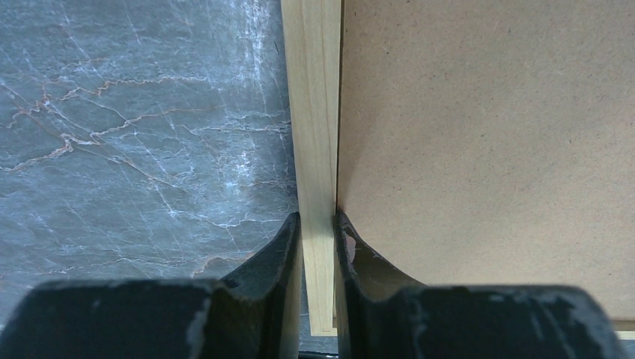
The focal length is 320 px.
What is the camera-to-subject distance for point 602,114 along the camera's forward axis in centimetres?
11.2

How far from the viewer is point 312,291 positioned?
194 mm

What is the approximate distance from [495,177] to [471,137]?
1.02 inches

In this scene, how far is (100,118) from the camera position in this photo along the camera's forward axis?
124mm

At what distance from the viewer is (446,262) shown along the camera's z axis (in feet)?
0.587

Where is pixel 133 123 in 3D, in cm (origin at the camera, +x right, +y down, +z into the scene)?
(-7.3, -2.2, 12.5)

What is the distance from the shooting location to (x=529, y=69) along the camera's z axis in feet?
0.335

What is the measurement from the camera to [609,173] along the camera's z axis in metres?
0.131

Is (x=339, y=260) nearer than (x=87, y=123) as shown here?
Yes

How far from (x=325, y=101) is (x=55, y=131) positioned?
0.359ft

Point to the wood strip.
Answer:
(313, 113)

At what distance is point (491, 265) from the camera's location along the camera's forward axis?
0.591ft

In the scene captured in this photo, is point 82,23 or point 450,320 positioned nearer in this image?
point 450,320

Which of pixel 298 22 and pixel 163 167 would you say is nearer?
pixel 298 22

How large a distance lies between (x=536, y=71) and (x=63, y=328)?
127 millimetres

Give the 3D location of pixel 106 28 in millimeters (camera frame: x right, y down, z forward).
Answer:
(-67, -48, 100)

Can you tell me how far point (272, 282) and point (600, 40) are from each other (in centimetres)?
11.7

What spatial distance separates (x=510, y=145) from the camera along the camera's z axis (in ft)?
0.402

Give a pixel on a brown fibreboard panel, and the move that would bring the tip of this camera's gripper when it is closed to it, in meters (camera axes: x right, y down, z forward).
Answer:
(487, 134), offset (0.063, -0.035, -0.030)
